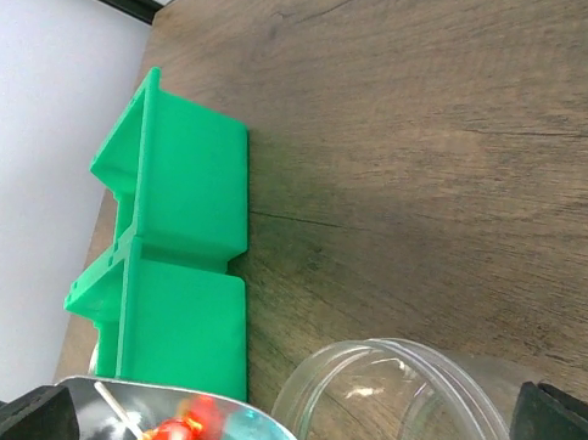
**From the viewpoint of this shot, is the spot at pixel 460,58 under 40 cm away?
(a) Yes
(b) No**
(a) Yes

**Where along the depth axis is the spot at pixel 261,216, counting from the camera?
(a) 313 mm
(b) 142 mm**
(a) 313 mm

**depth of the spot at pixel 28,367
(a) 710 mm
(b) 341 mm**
(a) 710 mm

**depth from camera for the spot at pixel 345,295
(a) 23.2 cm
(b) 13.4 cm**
(a) 23.2 cm

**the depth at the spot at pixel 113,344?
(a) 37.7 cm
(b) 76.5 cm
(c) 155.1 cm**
(a) 37.7 cm

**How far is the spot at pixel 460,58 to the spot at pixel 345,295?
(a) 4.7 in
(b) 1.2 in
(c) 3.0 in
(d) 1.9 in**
(a) 4.7 in

